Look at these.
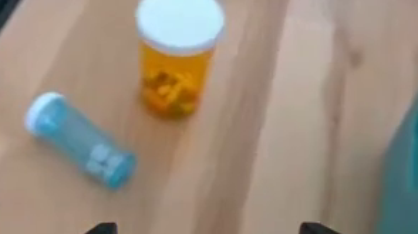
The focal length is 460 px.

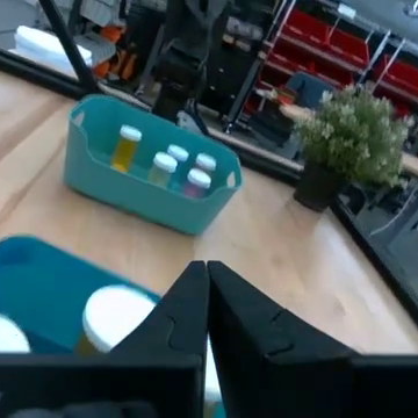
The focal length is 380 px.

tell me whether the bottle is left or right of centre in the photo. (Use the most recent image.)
left
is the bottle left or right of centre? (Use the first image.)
left
